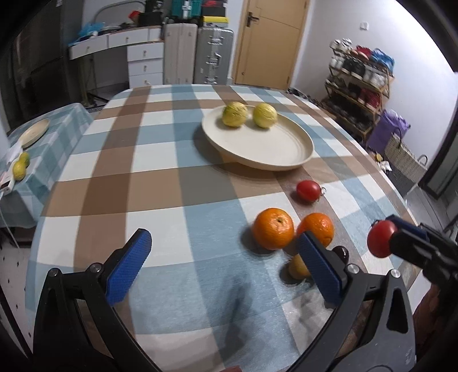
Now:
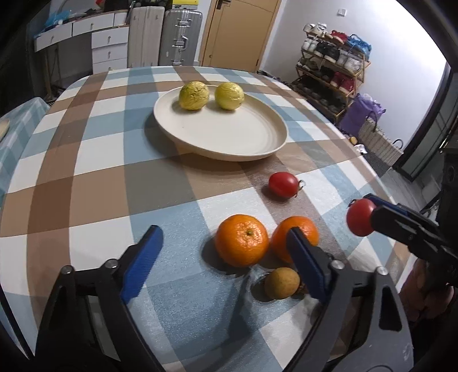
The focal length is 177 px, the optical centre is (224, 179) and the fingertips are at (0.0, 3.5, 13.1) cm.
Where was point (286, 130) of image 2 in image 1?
[312, 146]
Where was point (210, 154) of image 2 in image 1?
[250, 163]
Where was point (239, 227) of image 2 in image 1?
[272, 215]
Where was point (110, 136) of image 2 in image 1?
[162, 143]
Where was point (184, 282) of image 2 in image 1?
[225, 259]
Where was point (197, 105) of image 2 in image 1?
[237, 123]
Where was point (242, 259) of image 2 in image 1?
[273, 241]
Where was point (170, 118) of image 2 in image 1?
[216, 132]
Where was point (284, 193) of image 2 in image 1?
[308, 198]
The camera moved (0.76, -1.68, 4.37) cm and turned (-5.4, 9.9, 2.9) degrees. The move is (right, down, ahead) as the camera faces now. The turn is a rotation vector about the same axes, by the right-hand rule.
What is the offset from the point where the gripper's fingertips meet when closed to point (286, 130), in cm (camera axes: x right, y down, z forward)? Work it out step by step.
Same point in image 1: (312, 146)
Lens distortion: too large to triangulate
Depth by eye ≈ 24.7 cm
Right of the camera ≈ 9.3 cm
Down from the camera ≈ -7.4 cm
Offset = (right, down, depth) - fingertips = (9.3, -7.4, 24.7) - (0.0, 3.5, 13.1) = (9.3, -10.9, 11.6) cm
If I closed now, would that point be between the fingertips? no
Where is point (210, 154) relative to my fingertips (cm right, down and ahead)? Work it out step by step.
Same point in image 1: (250, 163)
Lens distortion: small
Without the rotation = (250, 163) rotated by (5.4, -9.9, -2.9) degrees = (218, 146)
Shift in x = 218 - 210 = 8 px, too small to triangulate
Depth by eye ≈ 18.4 cm
Right of the camera = (x - centre x) * depth / focal length = (210 - 224) * 18.4 / 177 = -1.5 cm
Down from the camera = (y - centre y) * depth / focal length = (154 - 179) * 18.4 / 177 = -2.6 cm
Offset = (right, down, depth) - fingertips = (-1.5, -2.6, 18.4) - (0.0, 3.5, 13.1) = (-1.5, -6.1, 5.3) cm
If I closed now, would that point be between the fingertips? no
